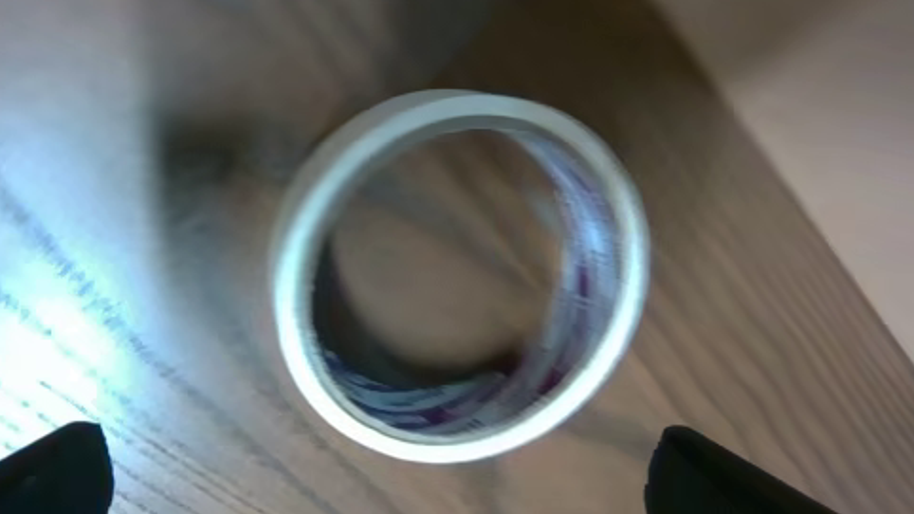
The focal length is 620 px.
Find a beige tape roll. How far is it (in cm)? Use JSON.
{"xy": [459, 422], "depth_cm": 16.1}
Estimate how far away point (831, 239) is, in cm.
19.5
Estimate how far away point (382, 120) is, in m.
0.146
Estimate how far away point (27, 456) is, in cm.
7.9
